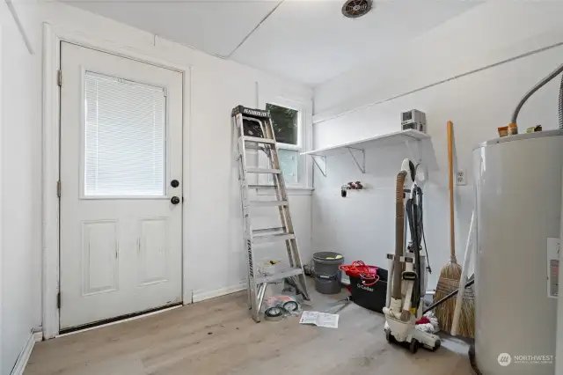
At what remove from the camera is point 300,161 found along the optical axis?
10.9 feet

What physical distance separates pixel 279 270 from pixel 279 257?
0.51 metres

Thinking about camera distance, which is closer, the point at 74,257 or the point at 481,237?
the point at 481,237

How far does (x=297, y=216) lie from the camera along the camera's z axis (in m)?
3.20

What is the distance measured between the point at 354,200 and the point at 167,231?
1.92 metres

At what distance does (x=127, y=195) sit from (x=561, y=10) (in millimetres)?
3289

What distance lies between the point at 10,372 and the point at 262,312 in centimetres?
149

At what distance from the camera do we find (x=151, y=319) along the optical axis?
208 centimetres

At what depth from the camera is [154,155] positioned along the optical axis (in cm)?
225

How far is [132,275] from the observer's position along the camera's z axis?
6.91 feet

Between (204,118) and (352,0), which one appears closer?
(352,0)

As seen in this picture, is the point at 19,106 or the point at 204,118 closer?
the point at 19,106

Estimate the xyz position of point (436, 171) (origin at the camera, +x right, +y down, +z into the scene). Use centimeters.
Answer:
(131, -14, 217)

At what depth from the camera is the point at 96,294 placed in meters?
1.96

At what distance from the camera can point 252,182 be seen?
2799 mm

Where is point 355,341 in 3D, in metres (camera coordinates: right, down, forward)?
(0.50, 1.04, 1.74)

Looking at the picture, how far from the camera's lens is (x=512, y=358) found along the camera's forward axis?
1.25 m

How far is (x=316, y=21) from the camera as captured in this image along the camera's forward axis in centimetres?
212

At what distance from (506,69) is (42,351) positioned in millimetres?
3646

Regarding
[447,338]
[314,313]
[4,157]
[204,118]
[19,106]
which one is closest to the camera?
[4,157]

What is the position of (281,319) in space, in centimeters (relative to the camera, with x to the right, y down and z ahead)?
(0, 105, 206)

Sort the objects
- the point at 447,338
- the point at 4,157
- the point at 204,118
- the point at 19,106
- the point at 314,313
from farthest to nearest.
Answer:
the point at 204,118, the point at 314,313, the point at 447,338, the point at 19,106, the point at 4,157

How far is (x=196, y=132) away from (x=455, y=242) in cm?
244
